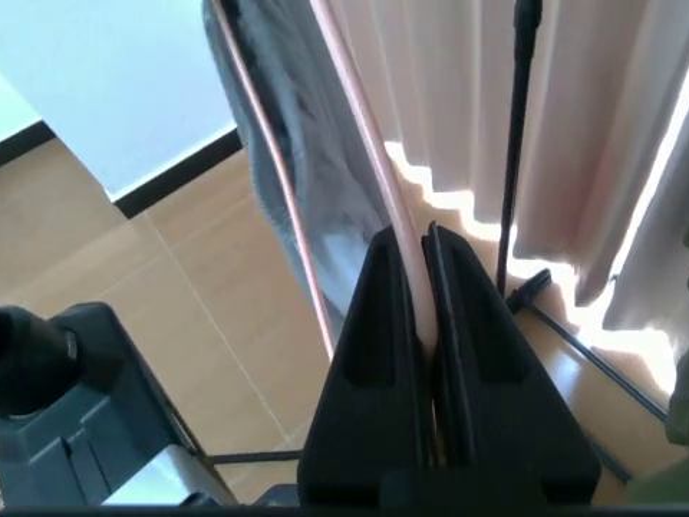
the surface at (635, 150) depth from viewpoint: 73.4 cm.
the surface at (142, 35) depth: 148.6 cm.
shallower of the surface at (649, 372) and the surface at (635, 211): The surface at (635, 211).
